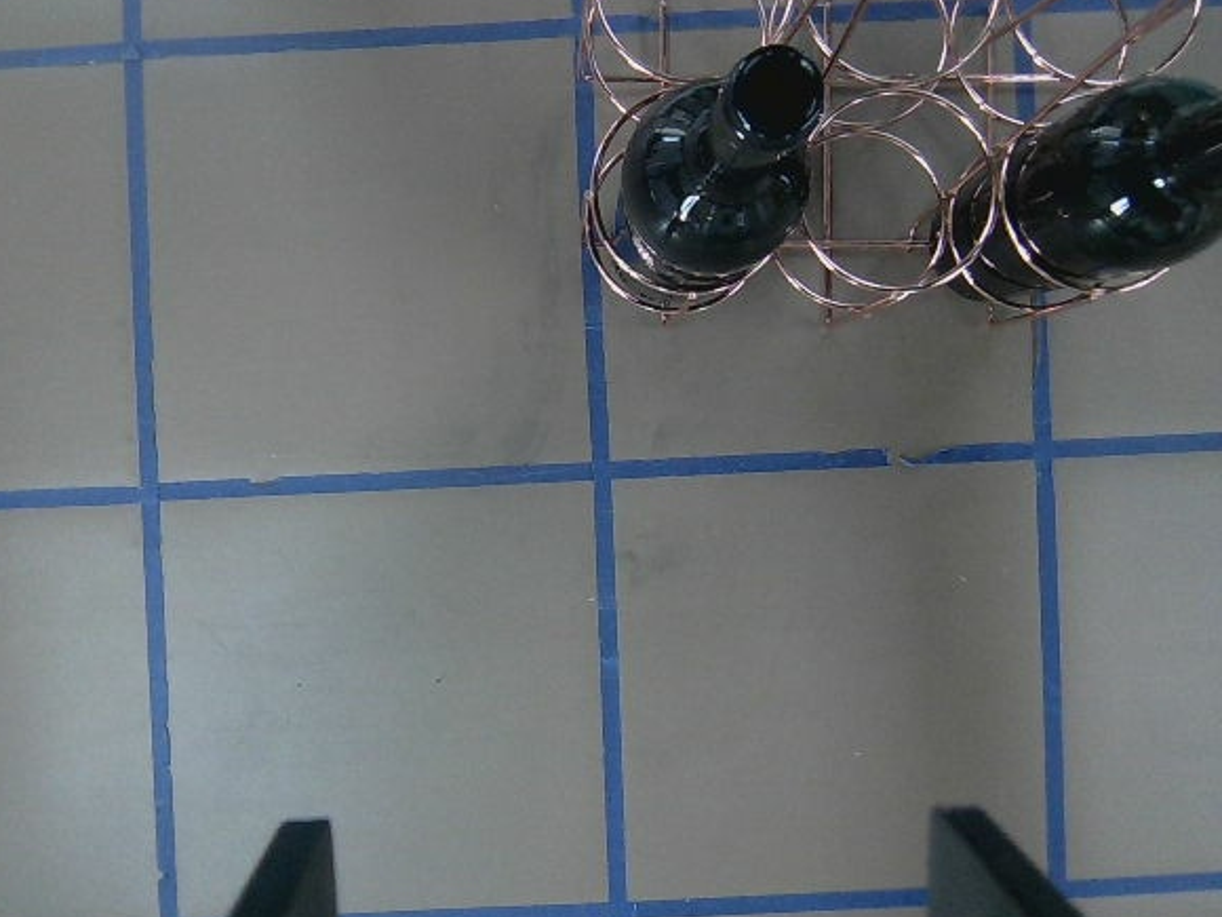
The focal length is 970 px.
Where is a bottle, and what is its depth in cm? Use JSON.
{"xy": [713, 194], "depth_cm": 33.7}
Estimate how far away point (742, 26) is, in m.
0.52
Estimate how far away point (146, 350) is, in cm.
52.3
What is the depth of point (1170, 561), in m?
0.52
